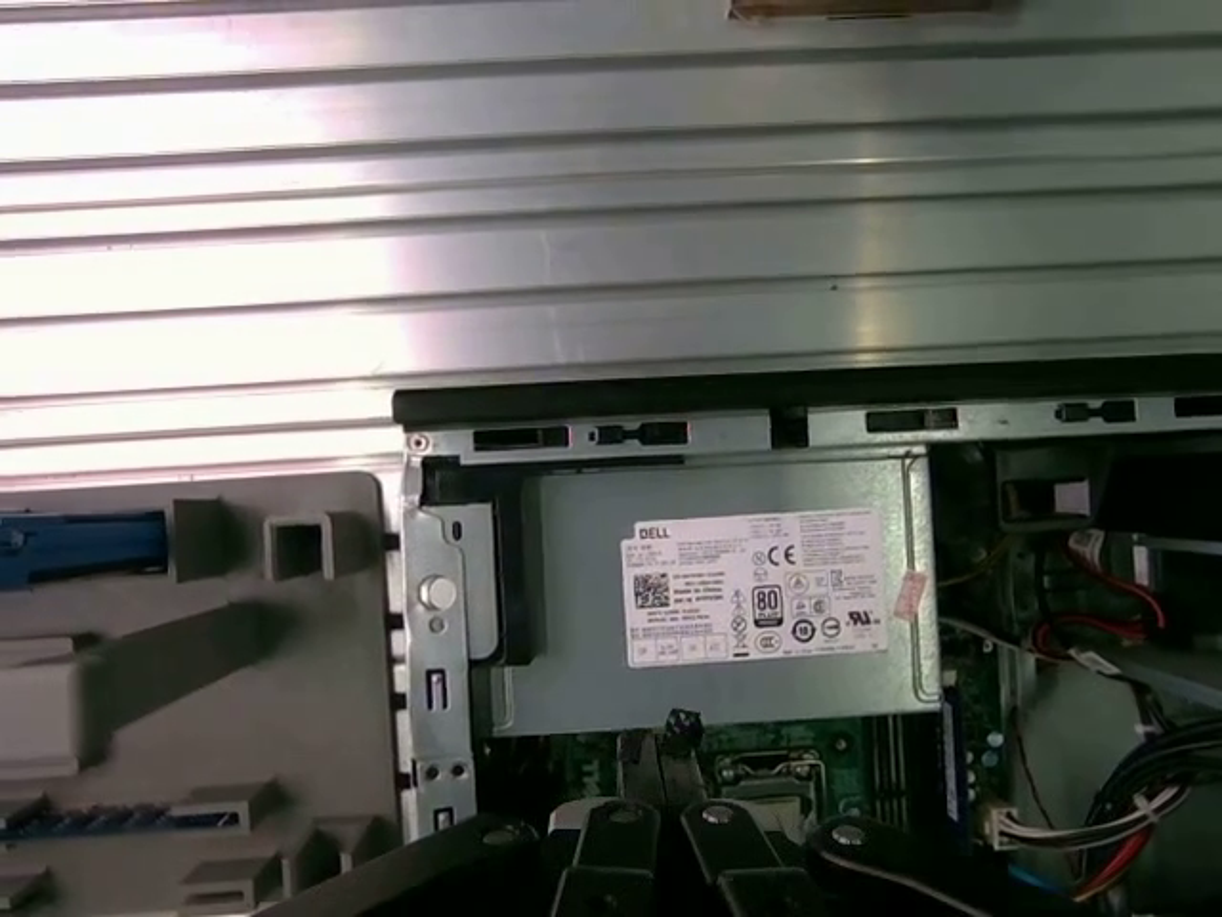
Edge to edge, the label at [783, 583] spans 1.7 in.
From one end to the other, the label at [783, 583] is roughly 3.0 in.
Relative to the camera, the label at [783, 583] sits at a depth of 8.7 in.
